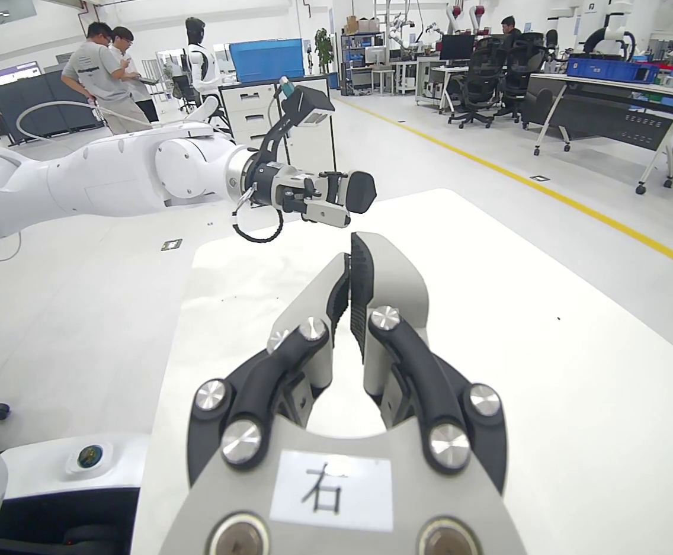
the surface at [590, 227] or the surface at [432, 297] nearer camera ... the surface at [432, 297]
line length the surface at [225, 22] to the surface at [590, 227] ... 6.9 m
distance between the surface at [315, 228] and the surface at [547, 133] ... 4.0 m
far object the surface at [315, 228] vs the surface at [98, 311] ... the surface at [98, 311]
